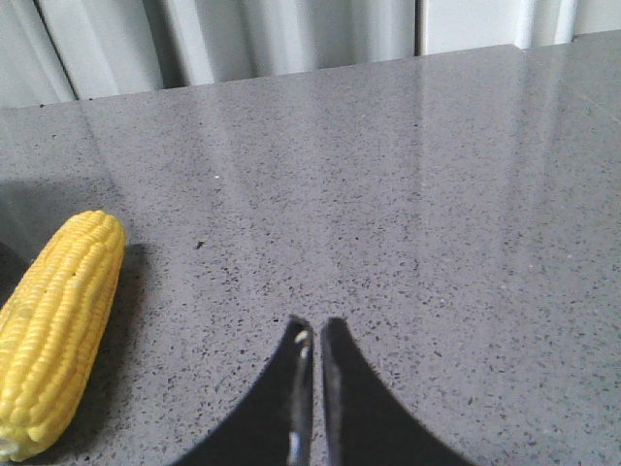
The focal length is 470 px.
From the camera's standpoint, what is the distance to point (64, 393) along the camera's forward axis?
0.213 metres

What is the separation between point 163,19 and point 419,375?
55.8cm

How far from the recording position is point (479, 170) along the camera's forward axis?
1.232 feet

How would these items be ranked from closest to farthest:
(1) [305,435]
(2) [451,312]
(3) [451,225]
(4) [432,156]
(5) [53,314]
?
(1) [305,435]
(5) [53,314]
(2) [451,312]
(3) [451,225]
(4) [432,156]

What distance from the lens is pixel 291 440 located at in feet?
0.219

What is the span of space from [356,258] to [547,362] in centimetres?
12.2

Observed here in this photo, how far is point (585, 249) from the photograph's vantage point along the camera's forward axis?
28.8cm

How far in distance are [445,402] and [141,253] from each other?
0.226m

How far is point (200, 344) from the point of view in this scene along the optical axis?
0.262 meters

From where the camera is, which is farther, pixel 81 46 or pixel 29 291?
pixel 81 46

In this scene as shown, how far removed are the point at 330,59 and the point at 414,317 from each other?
458mm

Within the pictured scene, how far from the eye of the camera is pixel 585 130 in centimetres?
40.8

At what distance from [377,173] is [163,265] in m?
0.182

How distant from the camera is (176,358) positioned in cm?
25.6

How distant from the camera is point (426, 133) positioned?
43.8cm

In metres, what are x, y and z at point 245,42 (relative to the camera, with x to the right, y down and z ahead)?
(-0.091, -0.240, 0.634)

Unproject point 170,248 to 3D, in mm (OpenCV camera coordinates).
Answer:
(-103, 18, 338)

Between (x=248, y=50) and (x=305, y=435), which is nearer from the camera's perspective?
(x=305, y=435)

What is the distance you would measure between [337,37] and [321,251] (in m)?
0.400

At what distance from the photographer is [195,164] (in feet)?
1.446

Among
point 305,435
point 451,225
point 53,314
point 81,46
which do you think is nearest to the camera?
point 305,435

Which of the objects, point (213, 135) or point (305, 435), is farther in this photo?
point (213, 135)

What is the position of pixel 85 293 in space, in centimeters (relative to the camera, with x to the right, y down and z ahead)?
(-12.0, 3.7, 25.1)
